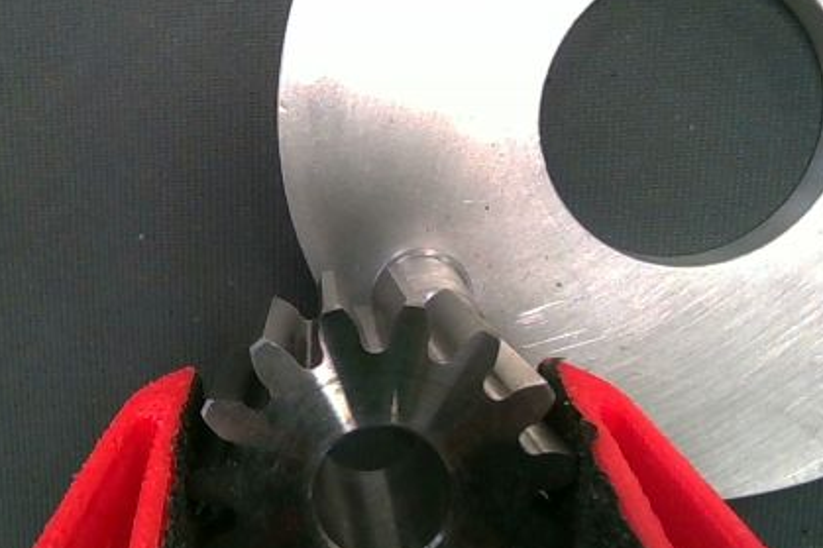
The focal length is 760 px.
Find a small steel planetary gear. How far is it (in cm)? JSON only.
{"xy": [395, 466], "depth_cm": 8.6}
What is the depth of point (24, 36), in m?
0.13
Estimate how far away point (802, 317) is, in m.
0.13
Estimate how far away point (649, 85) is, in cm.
12.9
